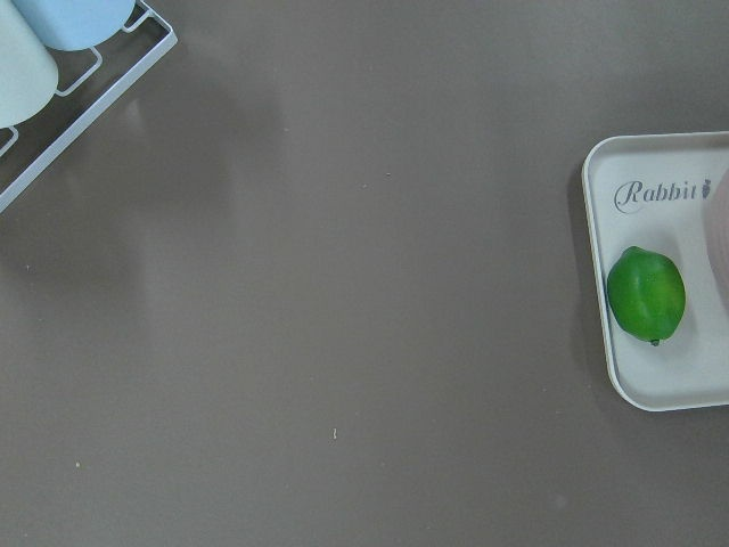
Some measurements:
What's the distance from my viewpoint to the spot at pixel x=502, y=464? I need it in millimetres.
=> The spot at pixel x=502, y=464 sits about 402 millimetres away.
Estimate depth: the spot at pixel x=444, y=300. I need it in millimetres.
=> 417 millimetres from the camera.
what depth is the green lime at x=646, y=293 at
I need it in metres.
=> Close to 0.381 metres.
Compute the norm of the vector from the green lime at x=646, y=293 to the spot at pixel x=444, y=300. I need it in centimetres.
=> 14.4 centimetres
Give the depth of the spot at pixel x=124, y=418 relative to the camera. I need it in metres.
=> Roughly 0.388 metres from the viewpoint.
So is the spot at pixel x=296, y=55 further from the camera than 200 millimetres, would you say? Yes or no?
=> Yes.
